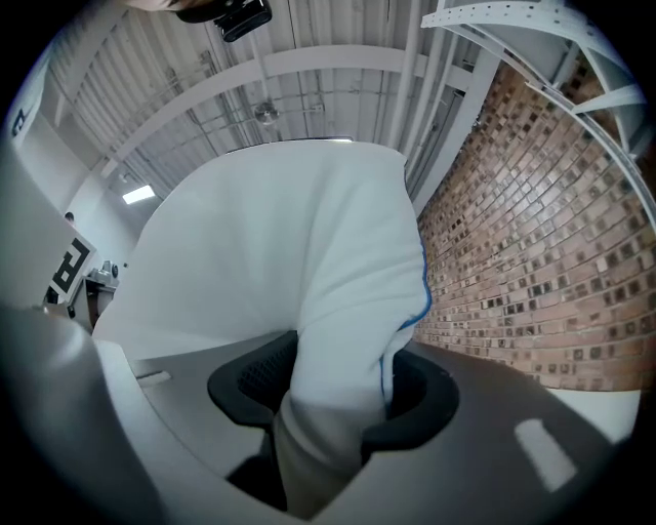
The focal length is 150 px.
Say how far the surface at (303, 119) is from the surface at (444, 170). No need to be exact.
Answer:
1.5 m
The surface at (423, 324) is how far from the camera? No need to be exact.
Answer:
1.5 m
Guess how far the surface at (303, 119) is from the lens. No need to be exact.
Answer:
1.3 m
